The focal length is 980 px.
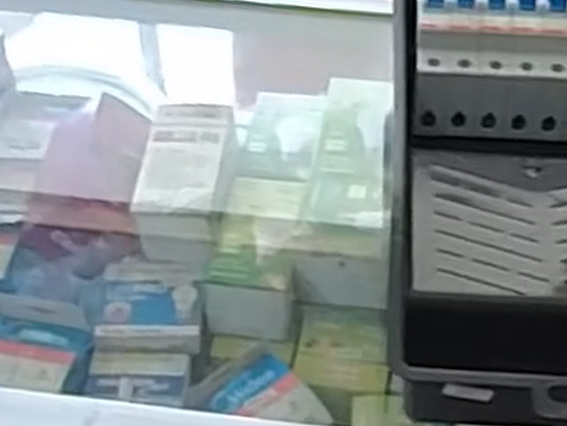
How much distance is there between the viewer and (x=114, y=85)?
1.312 m

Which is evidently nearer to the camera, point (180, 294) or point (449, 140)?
point (449, 140)

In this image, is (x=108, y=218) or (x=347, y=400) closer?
(x=347, y=400)

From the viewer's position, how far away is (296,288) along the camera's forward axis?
25.23 inches

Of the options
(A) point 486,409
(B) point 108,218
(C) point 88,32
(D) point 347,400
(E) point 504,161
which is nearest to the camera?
(A) point 486,409

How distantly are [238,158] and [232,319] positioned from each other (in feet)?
0.405

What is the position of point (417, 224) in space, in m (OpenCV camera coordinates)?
(0.065, 0.006, 0.471)

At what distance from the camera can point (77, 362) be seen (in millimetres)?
622

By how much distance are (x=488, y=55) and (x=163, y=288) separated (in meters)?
0.264

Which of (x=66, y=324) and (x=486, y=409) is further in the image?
(x=66, y=324)

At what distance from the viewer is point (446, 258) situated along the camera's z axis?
452mm

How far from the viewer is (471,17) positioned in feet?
1.825

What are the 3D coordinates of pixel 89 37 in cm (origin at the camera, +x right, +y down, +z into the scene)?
(-35.4, -32.2, 182.7)

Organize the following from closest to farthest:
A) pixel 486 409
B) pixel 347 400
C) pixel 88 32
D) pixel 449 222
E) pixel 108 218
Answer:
1. pixel 486 409
2. pixel 449 222
3. pixel 347 400
4. pixel 108 218
5. pixel 88 32

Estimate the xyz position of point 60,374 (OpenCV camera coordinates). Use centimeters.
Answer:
(-13.5, 9.8, 60.9)

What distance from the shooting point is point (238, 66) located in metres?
1.824

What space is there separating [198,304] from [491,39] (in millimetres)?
257

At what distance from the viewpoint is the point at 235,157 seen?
0.714m

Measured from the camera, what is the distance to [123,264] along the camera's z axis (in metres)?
0.687

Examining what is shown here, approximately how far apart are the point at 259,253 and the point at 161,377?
99mm

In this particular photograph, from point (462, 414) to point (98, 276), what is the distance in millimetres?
344

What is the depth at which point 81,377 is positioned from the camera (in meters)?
0.622

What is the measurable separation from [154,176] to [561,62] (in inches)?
10.90
